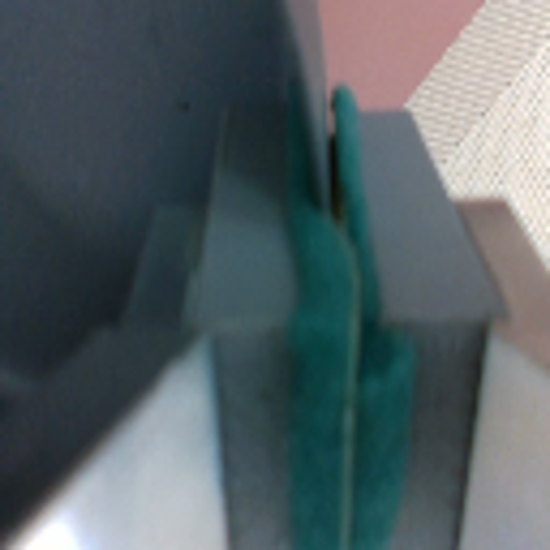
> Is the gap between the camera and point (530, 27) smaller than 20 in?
yes
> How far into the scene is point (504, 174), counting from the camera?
12.1 in
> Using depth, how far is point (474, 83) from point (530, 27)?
1.4 in
